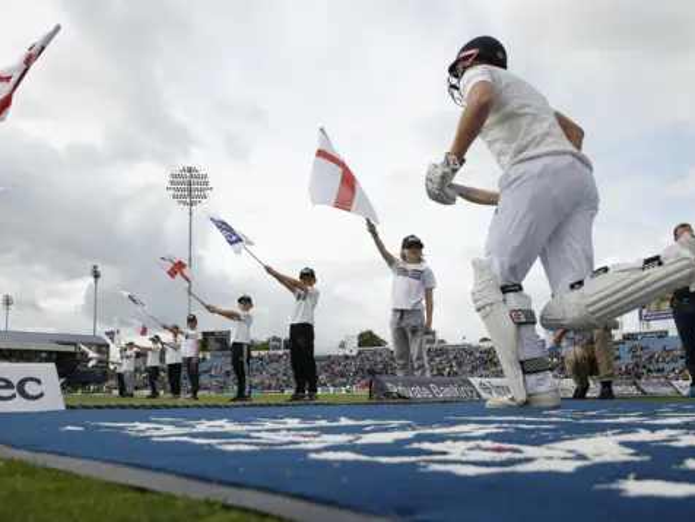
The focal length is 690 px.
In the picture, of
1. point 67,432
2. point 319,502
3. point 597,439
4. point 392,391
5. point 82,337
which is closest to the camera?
point 319,502

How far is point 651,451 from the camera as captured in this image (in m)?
2.01

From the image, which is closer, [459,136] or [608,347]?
[459,136]

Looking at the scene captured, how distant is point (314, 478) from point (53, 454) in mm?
1047

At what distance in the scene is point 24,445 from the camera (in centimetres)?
235

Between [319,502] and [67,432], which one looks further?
[67,432]

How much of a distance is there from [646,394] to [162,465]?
11378 millimetres

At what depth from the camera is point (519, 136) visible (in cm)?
447

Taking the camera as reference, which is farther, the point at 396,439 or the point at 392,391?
the point at 392,391

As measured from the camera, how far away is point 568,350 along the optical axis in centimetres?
837

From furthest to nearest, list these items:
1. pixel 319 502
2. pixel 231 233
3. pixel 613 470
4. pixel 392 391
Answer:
pixel 231 233, pixel 392 391, pixel 613 470, pixel 319 502

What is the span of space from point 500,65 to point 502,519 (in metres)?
4.03

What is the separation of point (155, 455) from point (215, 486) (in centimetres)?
59

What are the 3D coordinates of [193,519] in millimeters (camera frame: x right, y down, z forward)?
(-261, 437, 1158)

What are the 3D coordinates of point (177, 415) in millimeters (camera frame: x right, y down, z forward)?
(-1089, 991, 4376)

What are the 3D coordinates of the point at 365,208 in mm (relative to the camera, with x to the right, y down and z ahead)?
(170, -495, 6523)

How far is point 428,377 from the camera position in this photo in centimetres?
810

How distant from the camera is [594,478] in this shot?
1.53m

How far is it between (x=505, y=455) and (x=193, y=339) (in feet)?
47.4

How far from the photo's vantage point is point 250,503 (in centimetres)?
130

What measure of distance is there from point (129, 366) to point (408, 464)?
1954 centimetres

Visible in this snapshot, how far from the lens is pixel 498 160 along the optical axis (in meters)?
4.67

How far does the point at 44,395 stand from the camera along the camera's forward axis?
5.19 metres
